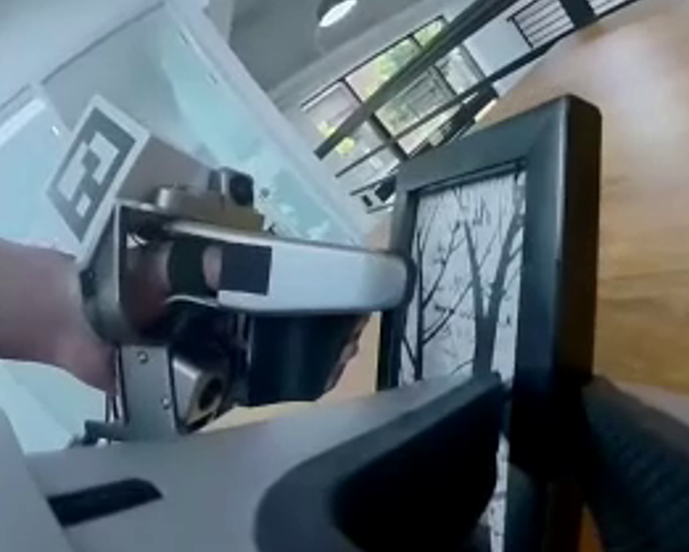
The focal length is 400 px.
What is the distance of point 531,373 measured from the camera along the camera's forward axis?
0.098 metres

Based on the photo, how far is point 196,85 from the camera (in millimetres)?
2836

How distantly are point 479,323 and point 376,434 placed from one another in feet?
0.171

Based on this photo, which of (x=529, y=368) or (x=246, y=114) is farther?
(x=246, y=114)

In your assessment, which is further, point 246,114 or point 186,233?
point 246,114

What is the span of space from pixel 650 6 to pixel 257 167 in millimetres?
3044

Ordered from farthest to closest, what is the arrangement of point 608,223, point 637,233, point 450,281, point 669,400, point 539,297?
point 608,223 → point 637,233 → point 450,281 → point 539,297 → point 669,400

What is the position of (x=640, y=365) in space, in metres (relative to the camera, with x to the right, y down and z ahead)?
(0.105, 0.040, 0.123)

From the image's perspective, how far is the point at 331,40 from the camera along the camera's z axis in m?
4.509

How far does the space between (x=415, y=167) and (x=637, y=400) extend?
0.110 m

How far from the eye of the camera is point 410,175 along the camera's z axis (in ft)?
0.496

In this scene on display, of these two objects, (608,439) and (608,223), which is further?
(608,223)

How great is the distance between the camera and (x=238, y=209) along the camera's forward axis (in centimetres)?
23.6

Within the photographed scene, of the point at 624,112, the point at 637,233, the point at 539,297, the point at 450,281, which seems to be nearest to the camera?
the point at 539,297

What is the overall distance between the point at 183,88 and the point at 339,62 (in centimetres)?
247.3

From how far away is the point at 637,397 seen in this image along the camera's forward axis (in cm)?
7.6

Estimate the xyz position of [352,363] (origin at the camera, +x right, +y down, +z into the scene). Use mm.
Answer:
(5, 69, 338)

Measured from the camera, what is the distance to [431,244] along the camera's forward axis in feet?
0.457

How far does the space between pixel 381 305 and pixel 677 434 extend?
0.118 meters

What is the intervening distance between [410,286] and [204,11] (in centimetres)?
292.3

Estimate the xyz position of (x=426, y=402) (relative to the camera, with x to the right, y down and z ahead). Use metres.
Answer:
(0.017, 0.029, 0.092)

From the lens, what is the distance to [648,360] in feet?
0.397

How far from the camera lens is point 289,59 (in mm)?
4491
